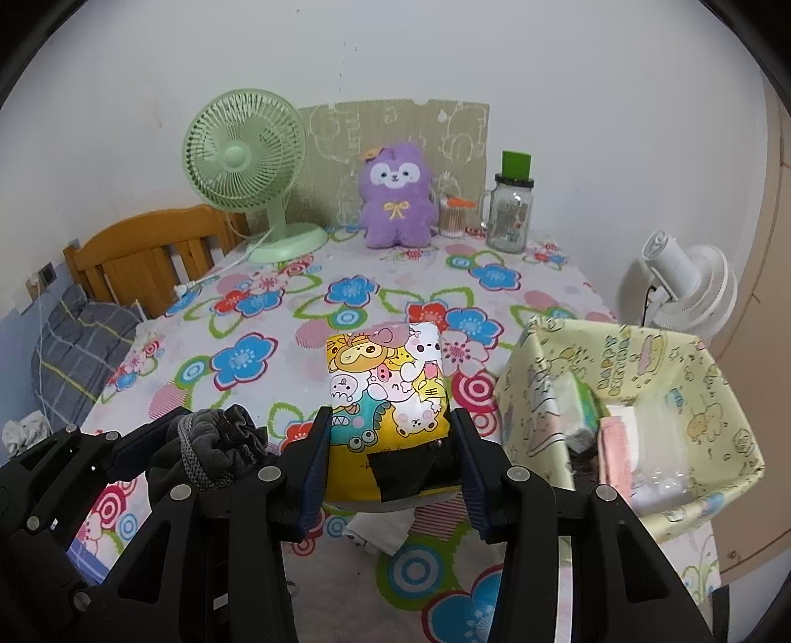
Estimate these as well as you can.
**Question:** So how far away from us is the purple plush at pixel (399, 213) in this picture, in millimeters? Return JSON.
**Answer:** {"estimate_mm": 510}

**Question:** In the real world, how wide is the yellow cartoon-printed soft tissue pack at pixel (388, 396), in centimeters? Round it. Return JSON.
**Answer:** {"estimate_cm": 4}

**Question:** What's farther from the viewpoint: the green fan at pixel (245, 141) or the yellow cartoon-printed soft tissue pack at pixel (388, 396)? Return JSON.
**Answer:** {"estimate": "green fan"}

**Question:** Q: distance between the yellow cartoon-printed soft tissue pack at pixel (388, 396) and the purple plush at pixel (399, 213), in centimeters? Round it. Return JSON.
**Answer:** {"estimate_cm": 46}

